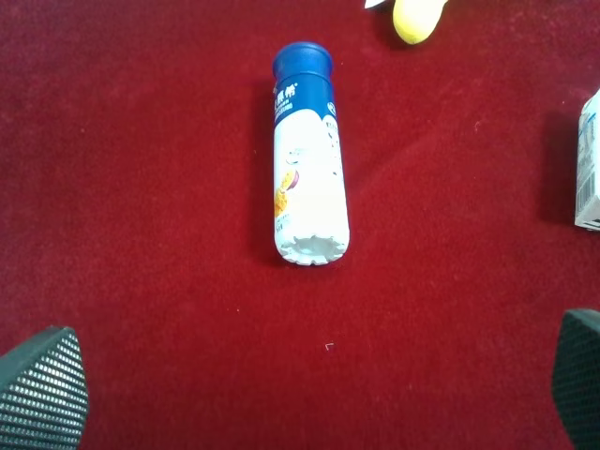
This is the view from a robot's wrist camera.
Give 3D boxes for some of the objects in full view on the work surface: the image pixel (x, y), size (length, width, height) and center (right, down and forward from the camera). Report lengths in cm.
- blue and white bottle: [311, 222], [17.7, 4.7, 4.8], [0.6, -5.5, 42.0] cm

